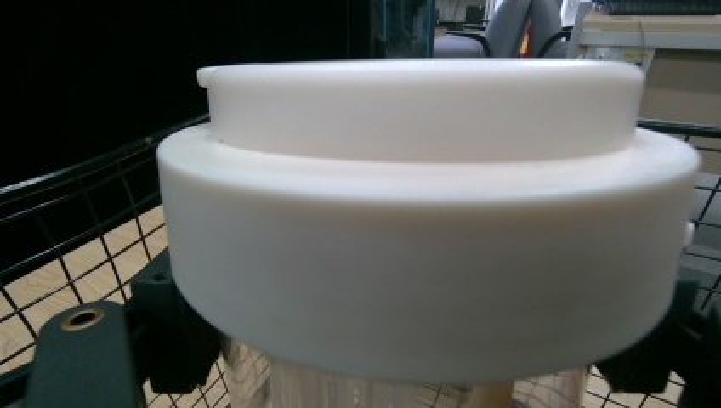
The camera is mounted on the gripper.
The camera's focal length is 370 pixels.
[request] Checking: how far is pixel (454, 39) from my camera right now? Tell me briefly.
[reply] Estimated at 2880 mm.
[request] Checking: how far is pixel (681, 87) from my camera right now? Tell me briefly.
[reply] Estimated at 1074 mm.
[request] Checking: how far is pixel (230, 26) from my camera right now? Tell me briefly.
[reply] Estimated at 1184 mm.
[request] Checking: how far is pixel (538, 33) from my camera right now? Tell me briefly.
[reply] Estimated at 3097 mm.
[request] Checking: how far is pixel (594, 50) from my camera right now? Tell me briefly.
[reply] Estimated at 1109 mm.
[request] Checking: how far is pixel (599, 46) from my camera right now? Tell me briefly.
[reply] Estimated at 1099 mm.
